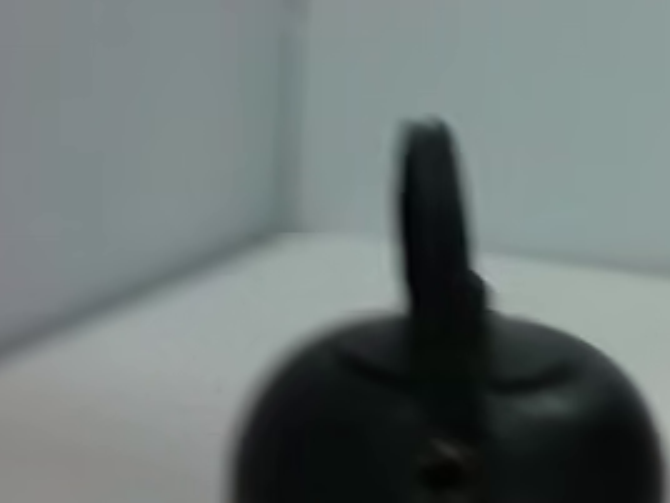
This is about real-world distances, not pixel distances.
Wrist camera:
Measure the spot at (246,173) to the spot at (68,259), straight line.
20.4 centimetres
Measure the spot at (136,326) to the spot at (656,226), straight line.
32.0 centimetres
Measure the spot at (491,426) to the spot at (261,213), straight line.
57.5 centimetres
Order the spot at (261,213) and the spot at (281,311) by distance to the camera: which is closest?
The spot at (281,311)
